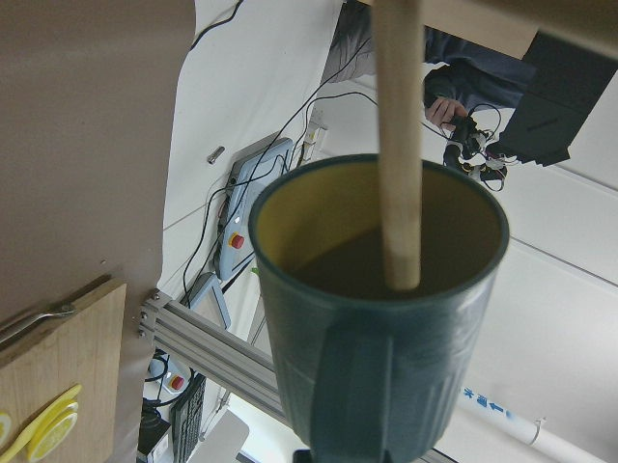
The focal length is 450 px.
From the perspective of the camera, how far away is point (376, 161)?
166 millimetres

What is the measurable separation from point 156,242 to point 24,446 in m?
0.236

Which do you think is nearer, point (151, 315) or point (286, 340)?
point (286, 340)

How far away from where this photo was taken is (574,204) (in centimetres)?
214.0

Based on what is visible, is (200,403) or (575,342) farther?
(575,342)

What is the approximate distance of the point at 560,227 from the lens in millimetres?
2193

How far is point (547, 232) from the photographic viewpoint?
2.223 meters

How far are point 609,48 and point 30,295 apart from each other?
1.386 feet

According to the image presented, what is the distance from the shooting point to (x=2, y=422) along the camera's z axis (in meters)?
0.380

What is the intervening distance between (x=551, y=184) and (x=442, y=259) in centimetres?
229.3

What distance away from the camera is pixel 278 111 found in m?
0.948

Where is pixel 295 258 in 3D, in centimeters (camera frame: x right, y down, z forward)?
(-0.5, 0.9, 17.7)

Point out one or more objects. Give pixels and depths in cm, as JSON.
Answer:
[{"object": "peg", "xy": [399, 144], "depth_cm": 11.1}]

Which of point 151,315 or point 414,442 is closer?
point 414,442

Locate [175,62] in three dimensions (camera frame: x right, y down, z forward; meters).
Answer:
(-0.122, -0.156, 0.407)

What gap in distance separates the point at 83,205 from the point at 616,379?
272.7cm

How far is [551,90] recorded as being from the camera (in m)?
0.828

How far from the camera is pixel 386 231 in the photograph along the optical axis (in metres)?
0.132
